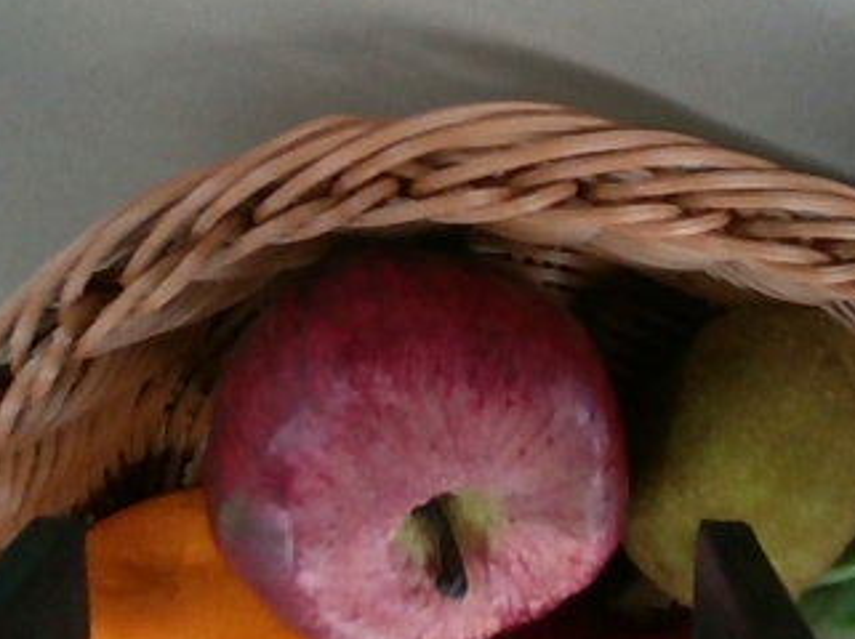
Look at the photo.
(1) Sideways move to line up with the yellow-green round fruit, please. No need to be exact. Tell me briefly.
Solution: It comes to 7 centimeters right.
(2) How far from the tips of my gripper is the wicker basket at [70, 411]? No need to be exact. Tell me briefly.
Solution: 8 centimeters in a straight line.
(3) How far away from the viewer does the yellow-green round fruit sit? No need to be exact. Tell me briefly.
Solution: That's 19 centimeters.
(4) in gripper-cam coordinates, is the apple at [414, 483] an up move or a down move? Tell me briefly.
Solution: In the picture, up.
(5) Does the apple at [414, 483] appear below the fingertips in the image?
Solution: No.
